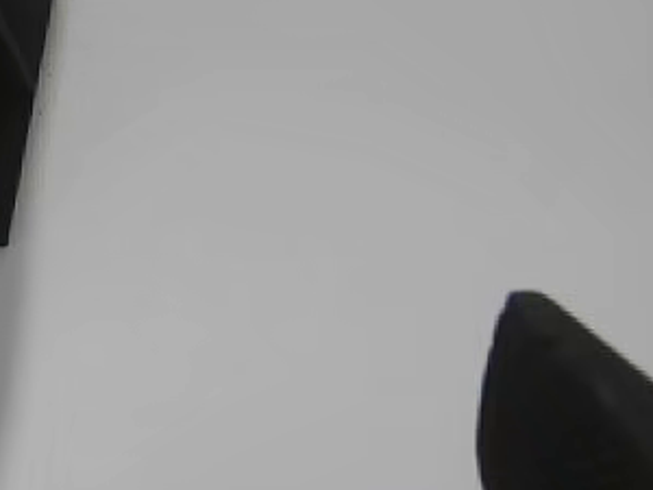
Tell me if the surface at (386, 421) is beyond 8 in from the camera. Answer yes or no.

Yes.

What's the distance from my viewpoint to the surface at (573, 210)? [inches] Just the number.

17.2

is the camera less than 40 in away from the surface at (434, 11)
Answer yes or no.

Yes.

From where the camera stands, is the surface at (14, 469) or the surface at (347, 83) closer?

surface at (14, 469)

Give me the range from the camera to the surface at (181, 66). [inches] Just the number.

17.9

